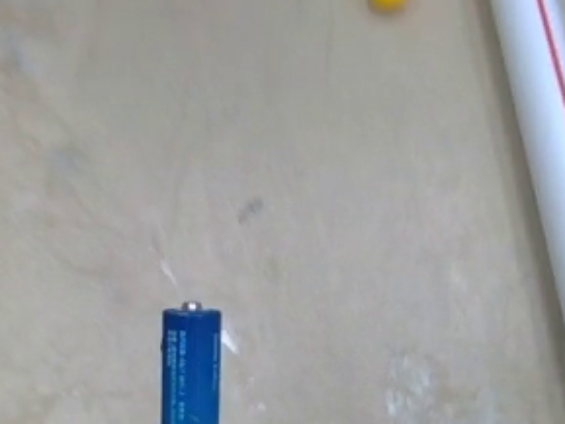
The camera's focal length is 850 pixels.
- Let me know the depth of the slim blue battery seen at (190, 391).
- That's 13.9 centimetres.
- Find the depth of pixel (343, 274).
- Close to 32.5 centimetres.
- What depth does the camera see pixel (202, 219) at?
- It's 33.1 centimetres away.
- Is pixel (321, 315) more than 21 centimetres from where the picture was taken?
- Yes
